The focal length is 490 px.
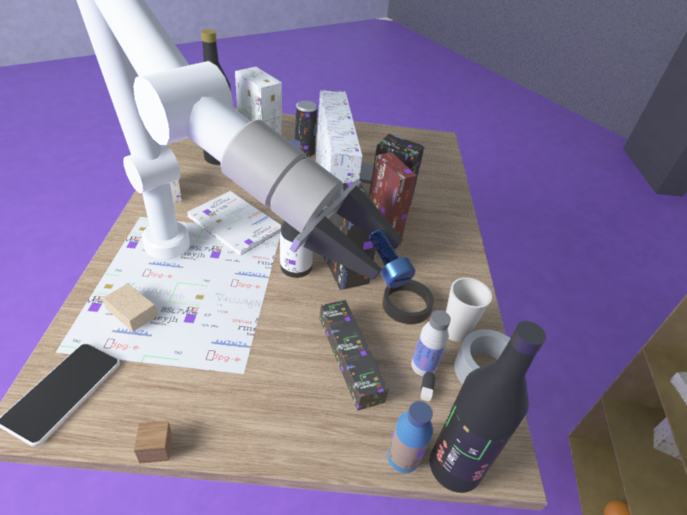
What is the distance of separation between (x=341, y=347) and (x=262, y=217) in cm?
38.7

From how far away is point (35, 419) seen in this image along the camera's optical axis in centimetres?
67.3

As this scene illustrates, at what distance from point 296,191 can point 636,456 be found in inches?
54.33

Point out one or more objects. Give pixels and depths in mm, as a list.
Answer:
- box (259,97): 1130 mm
- block (153,442): 636 mm
- bolt (393,265): 446 mm
- bottle (410,438): 616 mm

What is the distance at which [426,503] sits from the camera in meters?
1.44

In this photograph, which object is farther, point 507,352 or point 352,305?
point 352,305

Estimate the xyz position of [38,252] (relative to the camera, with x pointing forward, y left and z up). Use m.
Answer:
(2.037, 1.279, 0.020)

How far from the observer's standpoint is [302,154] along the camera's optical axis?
45.7 cm

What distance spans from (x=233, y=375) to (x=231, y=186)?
1.690 feet

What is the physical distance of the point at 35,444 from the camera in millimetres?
650

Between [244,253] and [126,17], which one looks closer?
[126,17]

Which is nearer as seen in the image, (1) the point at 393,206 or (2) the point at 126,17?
(2) the point at 126,17

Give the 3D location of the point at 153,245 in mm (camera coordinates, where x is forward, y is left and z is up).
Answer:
(913, 357, 23)

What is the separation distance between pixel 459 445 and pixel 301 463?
221mm

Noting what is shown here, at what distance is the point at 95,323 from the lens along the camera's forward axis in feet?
2.66

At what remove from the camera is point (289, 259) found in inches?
35.57

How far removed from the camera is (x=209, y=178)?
1148 mm

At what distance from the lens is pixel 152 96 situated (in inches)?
17.33
